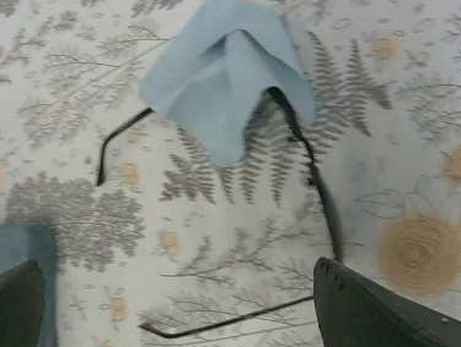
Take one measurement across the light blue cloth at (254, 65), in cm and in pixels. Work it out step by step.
Physical size ≈ 8.5 cm
Edges: (195, 134), (286, 29)
Size in the image = √((286 − 195)² + (134 − 29)²) = 139 px
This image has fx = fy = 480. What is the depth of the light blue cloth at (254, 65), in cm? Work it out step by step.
Depth = focal length × physical size / size in the image = 480 × 8.5 / 139 = 29.4 cm
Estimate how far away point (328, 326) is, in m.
0.14
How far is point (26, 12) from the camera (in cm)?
40.3
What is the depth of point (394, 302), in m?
0.10
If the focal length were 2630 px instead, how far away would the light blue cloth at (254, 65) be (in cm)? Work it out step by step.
Depth = focal length × physical size / size in the image = 2630 × 8.5 / 139 = 160.8 cm
